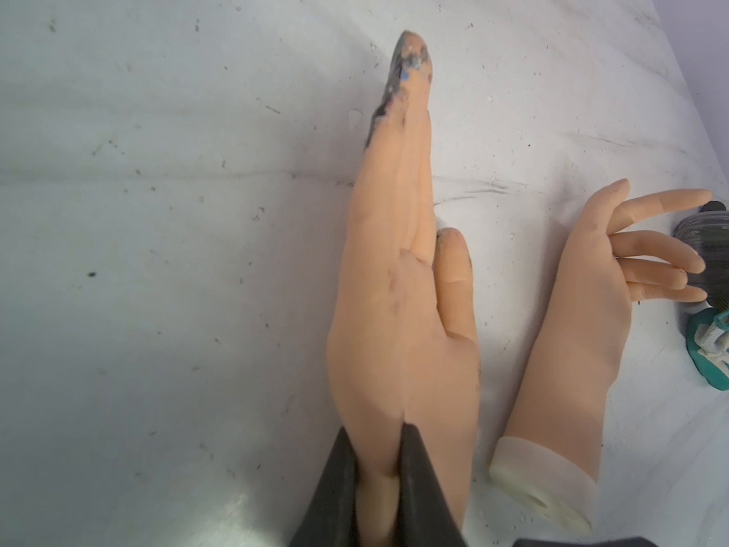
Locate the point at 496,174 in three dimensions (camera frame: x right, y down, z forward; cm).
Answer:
(8.5, -5.9, 19.0)

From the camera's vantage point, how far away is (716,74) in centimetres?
43.4

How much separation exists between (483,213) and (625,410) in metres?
0.245

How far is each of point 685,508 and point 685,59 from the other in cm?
57.9

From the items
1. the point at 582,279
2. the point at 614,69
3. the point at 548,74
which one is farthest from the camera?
the point at 614,69

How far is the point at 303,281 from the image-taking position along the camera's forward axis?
0.409 feet

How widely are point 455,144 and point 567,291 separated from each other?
0.112 metres

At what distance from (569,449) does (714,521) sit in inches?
20.09

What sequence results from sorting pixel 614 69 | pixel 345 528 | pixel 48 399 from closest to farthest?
pixel 345 528, pixel 48 399, pixel 614 69

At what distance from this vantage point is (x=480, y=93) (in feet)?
0.612

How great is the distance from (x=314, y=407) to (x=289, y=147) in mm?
98

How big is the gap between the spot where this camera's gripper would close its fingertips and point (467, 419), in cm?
4.5

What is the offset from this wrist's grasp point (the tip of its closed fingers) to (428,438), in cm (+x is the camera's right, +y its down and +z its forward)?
(1.7, 0.3, 0.9)

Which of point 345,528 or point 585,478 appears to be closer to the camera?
point 345,528

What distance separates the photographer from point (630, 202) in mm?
210

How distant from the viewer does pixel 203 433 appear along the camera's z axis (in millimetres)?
106

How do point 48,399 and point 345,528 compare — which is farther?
point 48,399

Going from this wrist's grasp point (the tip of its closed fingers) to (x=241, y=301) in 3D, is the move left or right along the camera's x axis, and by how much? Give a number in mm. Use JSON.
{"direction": "left", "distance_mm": 49}

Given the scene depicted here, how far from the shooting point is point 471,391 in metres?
0.127

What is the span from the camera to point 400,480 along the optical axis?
0.076 metres

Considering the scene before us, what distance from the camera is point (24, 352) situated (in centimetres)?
8.6

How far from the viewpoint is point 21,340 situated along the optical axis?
0.283 ft

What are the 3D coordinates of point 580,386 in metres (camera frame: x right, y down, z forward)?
(0.123, 0.060, 0.168)

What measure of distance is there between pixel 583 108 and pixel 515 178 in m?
0.135

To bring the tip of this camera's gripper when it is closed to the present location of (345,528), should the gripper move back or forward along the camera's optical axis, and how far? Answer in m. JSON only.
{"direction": "back", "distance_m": 0.033}

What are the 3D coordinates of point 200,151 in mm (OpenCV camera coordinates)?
(-56, -40, 109)
